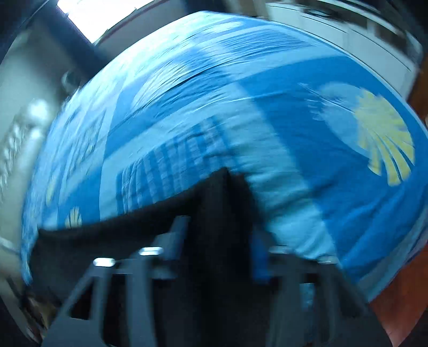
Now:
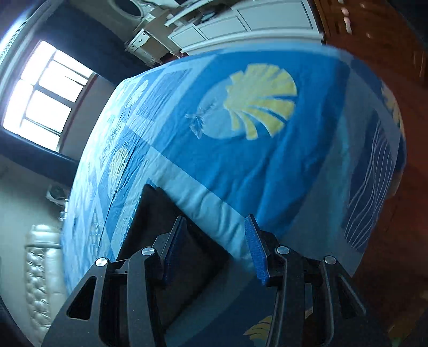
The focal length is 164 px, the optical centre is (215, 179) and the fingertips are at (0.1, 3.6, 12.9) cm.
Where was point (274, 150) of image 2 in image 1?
[385, 200]
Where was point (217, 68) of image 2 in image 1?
[346, 68]
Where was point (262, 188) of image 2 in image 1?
[364, 230]
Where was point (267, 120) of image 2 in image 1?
[389, 166]
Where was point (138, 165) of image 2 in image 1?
[201, 92]
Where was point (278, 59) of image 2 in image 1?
[404, 116]
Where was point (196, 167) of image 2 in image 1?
[301, 151]
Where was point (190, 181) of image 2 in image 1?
[287, 163]
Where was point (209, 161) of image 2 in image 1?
[322, 158]
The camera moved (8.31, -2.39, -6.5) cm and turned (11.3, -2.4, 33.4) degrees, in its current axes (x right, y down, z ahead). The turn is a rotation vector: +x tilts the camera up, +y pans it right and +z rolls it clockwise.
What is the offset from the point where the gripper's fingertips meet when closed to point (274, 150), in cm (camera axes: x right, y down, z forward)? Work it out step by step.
Match in image 1: (385, 200)
Lens distortion: too large to triangulate
Estimated depth ≈ 14.1 cm
Right of the camera ≈ 5.3 cm
Down from the camera ≈ -2.6 cm
From the fingertips = (right, down, depth) - fingertips = (5.3, -2.6, 14.1) - (0.1, 3.6, 12.9) = (5.2, -6.2, 1.2) cm
Between the fingers? no
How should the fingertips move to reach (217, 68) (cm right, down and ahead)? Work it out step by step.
Match in image 1: (346, 68)
Lens distortion: too large to triangulate
Estimated depth ≈ 23.8 cm
Right of the camera ≈ 0.2 cm
Down from the camera ≈ -19.2 cm
From the fingertips = (right, down, depth) - fingertips = (0.2, -19.2, 23.8) - (0.1, 3.6, 12.9) = (0.1, -22.8, 10.9) cm
Between the fingers? no
